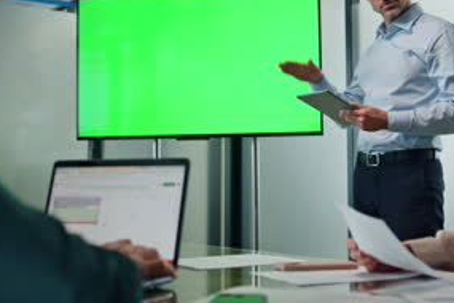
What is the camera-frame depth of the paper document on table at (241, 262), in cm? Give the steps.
Edge pixels: (179, 266), (296, 257)
Real span across the line of sight ≈ 29.9 cm
Span in pixels = sqrt((296 - 179)^2 + (266 - 257)^2) = 117 px
Focal length ≈ 690 px
Distance from the camera = focal length * real span / span in pixels = 690 * 29.9 / 117 = 176.3 cm
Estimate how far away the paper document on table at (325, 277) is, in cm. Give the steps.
Edge pixels: (259, 276), (416, 274)
Real span across the line of sight ≈ 30.9 cm
Span in pixels = sqrt((416 - 259)^2 + (276 - 274)^2) = 157 px
Distance from the camera = focal length * real span / span in pixels = 690 * 30.9 / 157 = 135.8 cm
